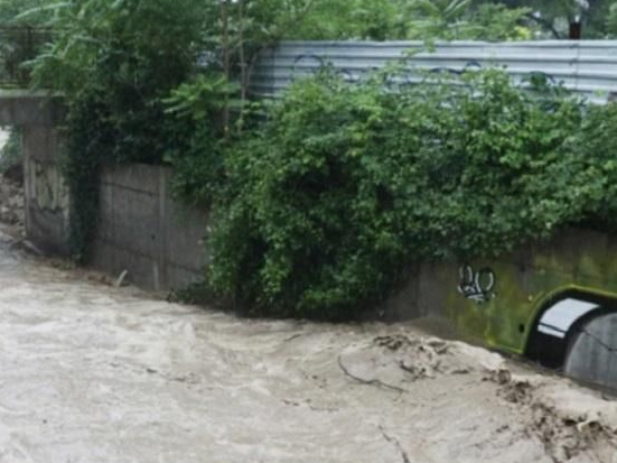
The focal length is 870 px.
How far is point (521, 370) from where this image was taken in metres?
9.34

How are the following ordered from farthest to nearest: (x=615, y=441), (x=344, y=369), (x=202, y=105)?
(x=202, y=105) → (x=344, y=369) → (x=615, y=441)

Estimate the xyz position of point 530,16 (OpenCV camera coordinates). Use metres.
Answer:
(6.99, -6.84, 29.19)

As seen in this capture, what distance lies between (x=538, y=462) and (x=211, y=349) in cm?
444

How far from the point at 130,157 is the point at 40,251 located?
4.38 m

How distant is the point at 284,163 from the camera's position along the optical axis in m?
11.2

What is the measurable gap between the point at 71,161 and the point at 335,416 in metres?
9.27

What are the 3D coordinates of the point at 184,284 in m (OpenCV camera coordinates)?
(-2.03, 0.86, 14.08)

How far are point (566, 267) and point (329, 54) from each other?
5444mm

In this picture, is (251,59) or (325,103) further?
(251,59)

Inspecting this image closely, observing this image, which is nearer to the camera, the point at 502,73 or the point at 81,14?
the point at 502,73

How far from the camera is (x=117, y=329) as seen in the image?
11.3 meters

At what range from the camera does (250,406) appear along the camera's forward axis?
8818 millimetres

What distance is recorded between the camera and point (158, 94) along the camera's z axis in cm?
1420

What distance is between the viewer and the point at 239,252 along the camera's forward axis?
12.1 m

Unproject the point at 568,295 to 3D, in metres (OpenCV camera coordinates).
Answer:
(2.61, 0.66, 9.21)

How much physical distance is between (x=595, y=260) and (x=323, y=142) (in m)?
3.56

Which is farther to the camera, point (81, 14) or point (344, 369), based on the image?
point (81, 14)

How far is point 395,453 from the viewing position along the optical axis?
7792mm

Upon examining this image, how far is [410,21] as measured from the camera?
1592cm

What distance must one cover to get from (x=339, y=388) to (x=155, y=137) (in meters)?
6.95

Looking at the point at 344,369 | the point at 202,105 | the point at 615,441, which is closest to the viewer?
the point at 615,441

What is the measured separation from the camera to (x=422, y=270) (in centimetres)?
1049
